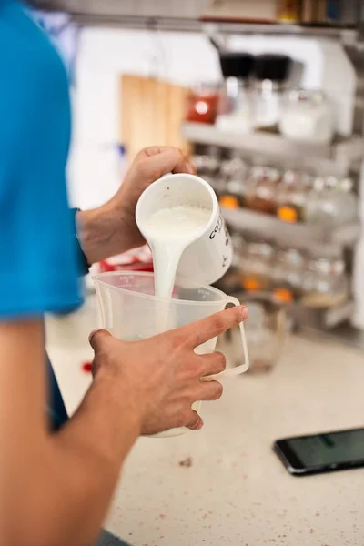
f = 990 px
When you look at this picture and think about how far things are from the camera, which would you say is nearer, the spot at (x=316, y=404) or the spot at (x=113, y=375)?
The spot at (x=113, y=375).
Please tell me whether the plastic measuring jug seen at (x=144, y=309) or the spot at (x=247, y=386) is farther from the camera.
The spot at (x=247, y=386).
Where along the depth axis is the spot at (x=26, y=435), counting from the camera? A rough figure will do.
79 cm.
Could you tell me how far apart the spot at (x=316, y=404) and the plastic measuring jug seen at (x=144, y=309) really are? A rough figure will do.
38 cm.
